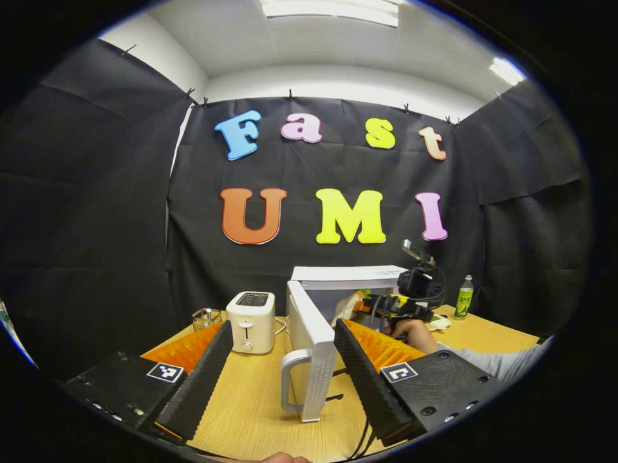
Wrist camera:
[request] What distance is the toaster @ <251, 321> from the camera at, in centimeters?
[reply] 46.1
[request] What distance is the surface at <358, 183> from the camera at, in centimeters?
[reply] 102.4
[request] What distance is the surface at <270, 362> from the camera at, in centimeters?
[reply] 43.0
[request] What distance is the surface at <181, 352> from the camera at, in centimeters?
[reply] 7.9
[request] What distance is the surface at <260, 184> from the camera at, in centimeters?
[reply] 97.3
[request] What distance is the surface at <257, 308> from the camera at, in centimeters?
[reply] 48.7
